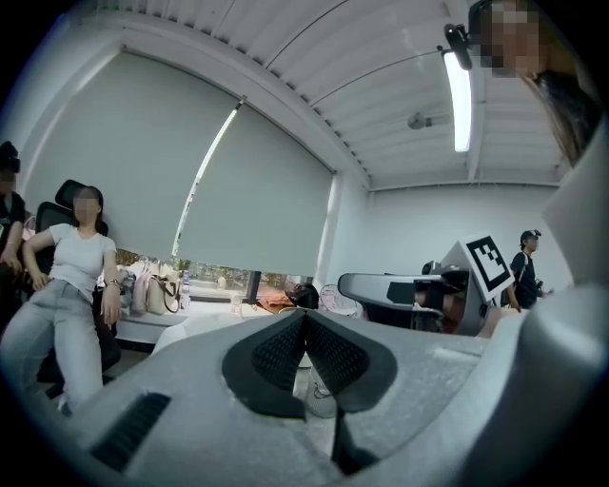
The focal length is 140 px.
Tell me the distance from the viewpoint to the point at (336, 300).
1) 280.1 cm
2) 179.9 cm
2)
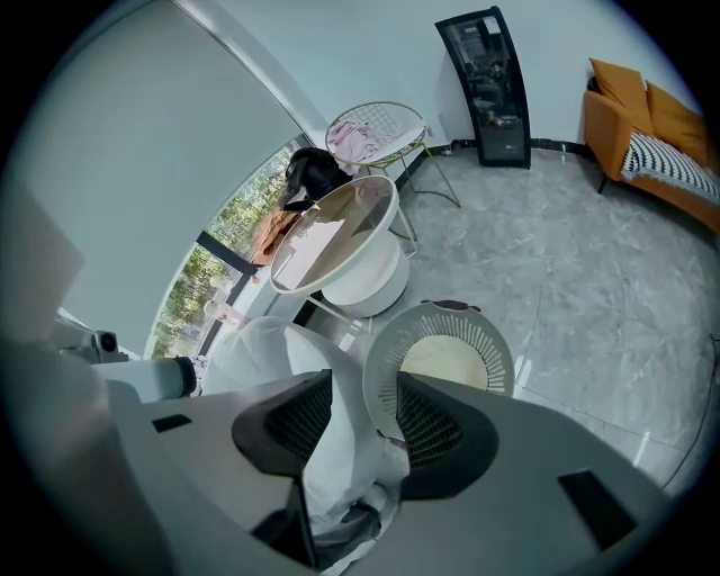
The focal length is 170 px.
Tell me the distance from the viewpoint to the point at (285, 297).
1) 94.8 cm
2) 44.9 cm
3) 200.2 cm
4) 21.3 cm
1)
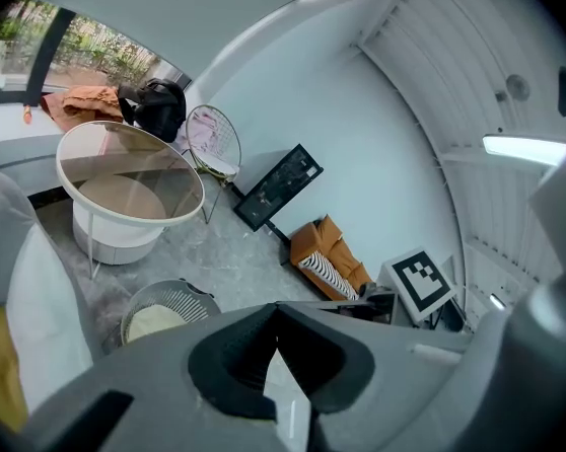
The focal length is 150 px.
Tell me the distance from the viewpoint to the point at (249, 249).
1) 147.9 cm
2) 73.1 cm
1)
